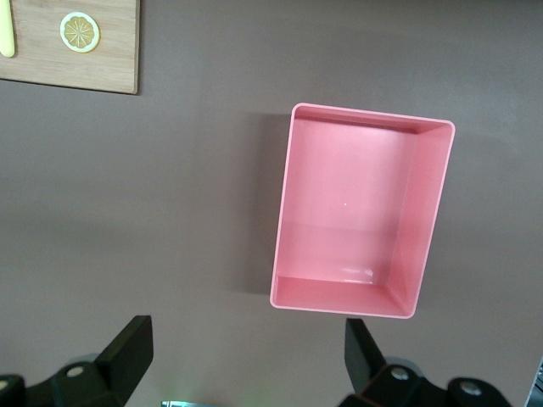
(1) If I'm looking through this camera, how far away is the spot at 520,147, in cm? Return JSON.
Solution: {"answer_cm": 58.1}
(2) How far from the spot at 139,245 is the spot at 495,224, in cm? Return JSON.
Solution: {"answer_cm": 66.6}
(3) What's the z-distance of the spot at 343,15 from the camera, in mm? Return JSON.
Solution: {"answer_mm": 529}
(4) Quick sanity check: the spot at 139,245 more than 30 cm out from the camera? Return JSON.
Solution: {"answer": true}
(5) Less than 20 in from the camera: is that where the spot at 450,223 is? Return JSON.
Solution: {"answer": false}
